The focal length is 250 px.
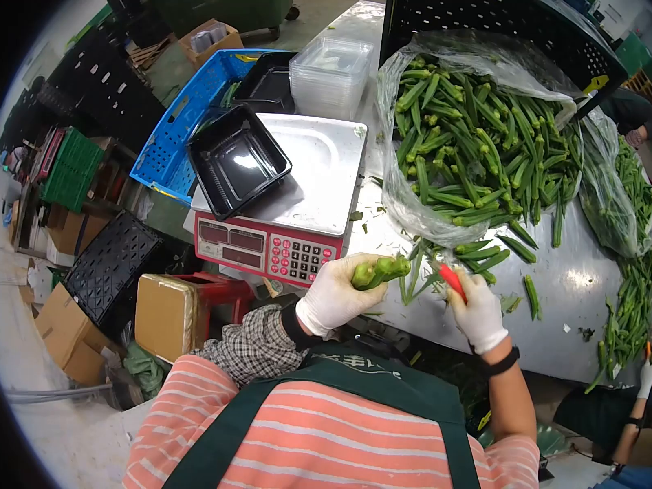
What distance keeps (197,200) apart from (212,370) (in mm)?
301

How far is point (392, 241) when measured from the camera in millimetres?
477

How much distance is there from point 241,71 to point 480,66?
891 mm

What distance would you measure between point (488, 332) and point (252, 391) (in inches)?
12.31

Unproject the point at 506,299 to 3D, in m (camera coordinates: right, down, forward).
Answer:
(0.391, 0.123, 0.432)

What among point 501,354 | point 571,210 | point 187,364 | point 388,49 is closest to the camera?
point 187,364

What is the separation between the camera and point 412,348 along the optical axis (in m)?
1.10

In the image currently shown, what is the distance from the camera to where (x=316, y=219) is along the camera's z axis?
1.284 ft

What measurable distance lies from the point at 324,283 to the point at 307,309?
36 mm

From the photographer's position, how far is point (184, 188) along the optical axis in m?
0.81

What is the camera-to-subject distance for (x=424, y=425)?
178 mm

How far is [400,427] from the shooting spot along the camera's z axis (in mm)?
178

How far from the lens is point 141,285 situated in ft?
2.70

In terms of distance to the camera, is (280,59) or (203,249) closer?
(203,249)

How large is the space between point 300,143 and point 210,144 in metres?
0.18

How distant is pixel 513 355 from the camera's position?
0.872 ft

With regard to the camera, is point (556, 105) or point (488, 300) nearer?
point (488, 300)

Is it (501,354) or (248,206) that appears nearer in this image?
(501,354)

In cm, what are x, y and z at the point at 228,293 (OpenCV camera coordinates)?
(-45.4, 22.3, 107.9)

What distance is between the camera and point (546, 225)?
442 mm

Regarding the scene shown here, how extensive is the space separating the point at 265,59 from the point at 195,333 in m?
0.94

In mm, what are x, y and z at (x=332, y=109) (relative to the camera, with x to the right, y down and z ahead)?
(7, -313, 518)

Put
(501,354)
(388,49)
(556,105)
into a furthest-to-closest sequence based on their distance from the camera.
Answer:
(388,49) → (556,105) → (501,354)
